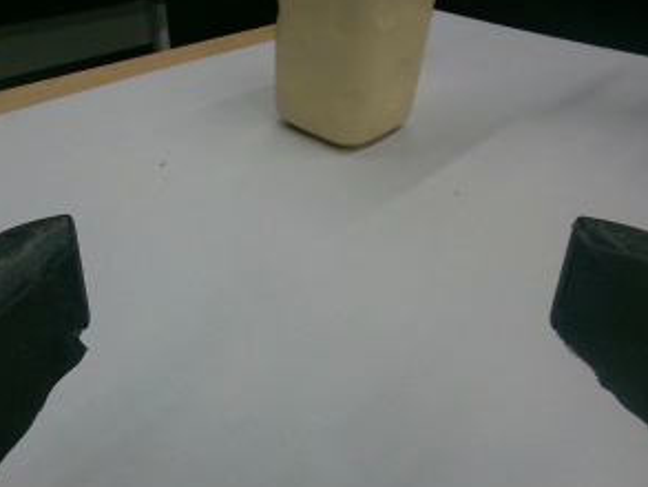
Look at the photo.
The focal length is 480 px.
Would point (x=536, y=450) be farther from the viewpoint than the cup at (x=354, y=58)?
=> No.
